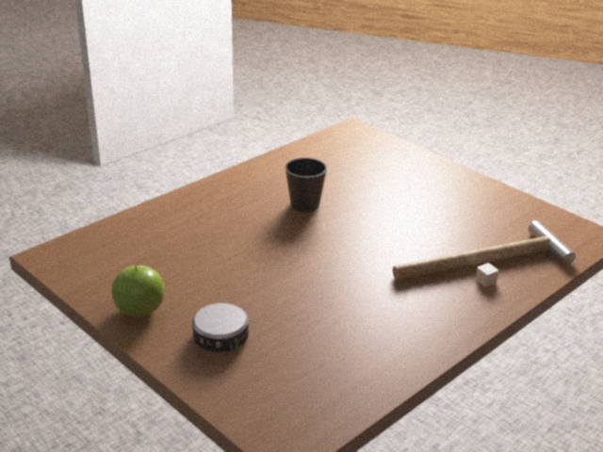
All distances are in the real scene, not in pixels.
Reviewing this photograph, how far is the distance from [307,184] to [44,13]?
137.57 inches

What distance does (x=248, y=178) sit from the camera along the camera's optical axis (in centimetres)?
177.6

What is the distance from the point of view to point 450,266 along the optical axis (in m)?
1.496

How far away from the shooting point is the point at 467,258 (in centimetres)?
150.5

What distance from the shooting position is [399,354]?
4.324ft

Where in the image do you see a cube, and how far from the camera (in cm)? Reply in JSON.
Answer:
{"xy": [486, 274], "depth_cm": 146.0}

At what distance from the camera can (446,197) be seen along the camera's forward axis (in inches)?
67.99

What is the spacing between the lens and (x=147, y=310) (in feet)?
4.442

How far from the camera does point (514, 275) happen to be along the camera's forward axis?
150.2 centimetres

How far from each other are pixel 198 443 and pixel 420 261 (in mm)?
849

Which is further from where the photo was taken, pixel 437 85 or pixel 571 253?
pixel 437 85

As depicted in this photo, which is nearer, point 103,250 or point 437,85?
point 103,250

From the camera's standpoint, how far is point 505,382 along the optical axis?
2.255 metres

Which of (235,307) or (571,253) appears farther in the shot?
(571,253)

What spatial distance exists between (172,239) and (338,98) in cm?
231.4

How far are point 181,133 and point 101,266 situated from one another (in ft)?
6.470

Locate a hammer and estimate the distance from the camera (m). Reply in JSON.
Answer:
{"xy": [490, 254], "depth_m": 1.518}

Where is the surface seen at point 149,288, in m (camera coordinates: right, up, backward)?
(-0.233, -0.096, -1.344)

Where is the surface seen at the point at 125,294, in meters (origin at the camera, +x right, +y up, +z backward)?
(-0.268, -0.104, -1.338)
